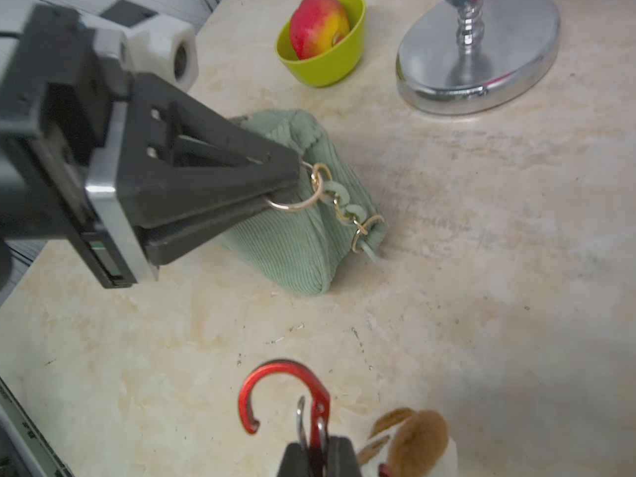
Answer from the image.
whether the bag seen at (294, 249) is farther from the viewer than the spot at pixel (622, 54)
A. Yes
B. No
B. No
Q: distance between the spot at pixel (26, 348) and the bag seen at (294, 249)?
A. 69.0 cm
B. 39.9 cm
B. 39.9 cm
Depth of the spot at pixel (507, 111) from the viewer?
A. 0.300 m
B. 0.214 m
A. 0.300 m
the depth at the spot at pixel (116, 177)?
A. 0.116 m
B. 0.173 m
A. 0.116 m
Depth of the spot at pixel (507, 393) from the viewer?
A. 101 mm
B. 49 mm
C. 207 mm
C. 207 mm
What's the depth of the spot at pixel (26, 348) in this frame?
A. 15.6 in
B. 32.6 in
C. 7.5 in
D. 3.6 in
A. 15.6 in
